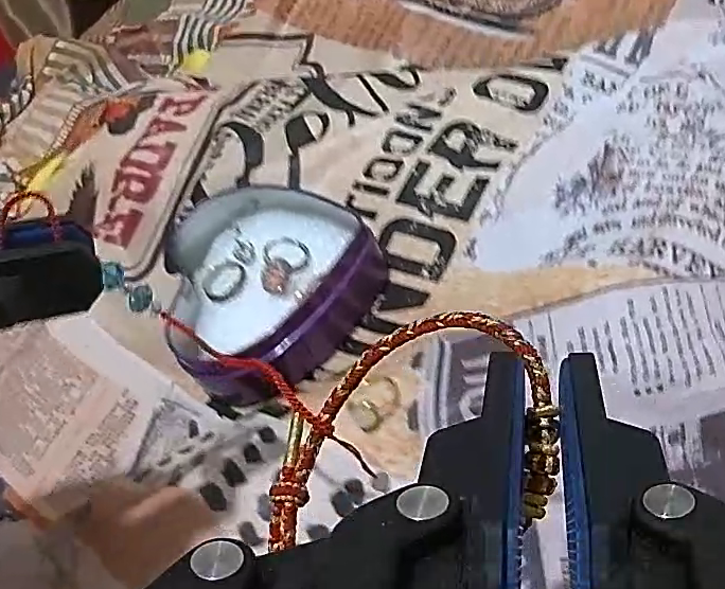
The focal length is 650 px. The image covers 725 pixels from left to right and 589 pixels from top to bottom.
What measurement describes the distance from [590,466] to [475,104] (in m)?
0.282

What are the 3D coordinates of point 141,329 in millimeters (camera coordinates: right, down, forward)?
(-115, 20, 326)

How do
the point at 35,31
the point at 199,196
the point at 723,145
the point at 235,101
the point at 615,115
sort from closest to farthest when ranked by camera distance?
1. the point at 723,145
2. the point at 615,115
3. the point at 199,196
4. the point at 235,101
5. the point at 35,31

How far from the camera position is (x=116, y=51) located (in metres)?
0.974

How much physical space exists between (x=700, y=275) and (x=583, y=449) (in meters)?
0.161

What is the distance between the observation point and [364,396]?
0.228 m

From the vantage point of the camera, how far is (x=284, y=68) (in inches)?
21.00

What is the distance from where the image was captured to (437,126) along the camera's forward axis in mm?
337

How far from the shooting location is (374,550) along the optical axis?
7.6 centimetres

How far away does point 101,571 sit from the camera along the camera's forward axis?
0.665 feet

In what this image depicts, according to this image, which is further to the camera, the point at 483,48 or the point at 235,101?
the point at 483,48

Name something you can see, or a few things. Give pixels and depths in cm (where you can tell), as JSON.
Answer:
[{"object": "purple heart-shaped jewelry box", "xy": [296, 297], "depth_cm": 28.0}, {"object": "gold-and-red braided bracelet", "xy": [434, 349]}, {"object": "small gold ring", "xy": [371, 414]}]

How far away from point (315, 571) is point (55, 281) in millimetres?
106

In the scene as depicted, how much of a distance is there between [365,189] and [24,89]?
888 millimetres

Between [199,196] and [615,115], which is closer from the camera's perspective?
[615,115]

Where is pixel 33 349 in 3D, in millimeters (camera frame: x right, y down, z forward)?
(-182, 34, 327)

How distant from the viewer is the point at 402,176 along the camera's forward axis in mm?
323

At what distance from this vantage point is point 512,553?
0.076m
